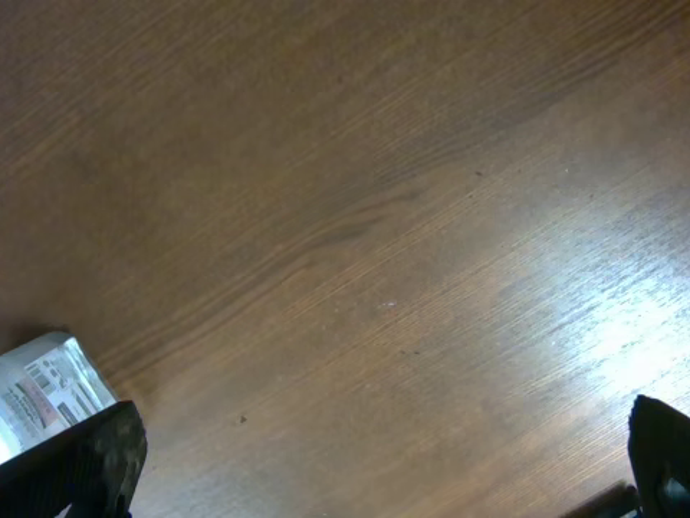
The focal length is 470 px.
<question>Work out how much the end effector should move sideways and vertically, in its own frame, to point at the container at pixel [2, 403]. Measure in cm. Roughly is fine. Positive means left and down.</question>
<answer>[+22, +12]</answer>
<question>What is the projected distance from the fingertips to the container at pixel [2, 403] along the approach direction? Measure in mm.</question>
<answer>138</answer>
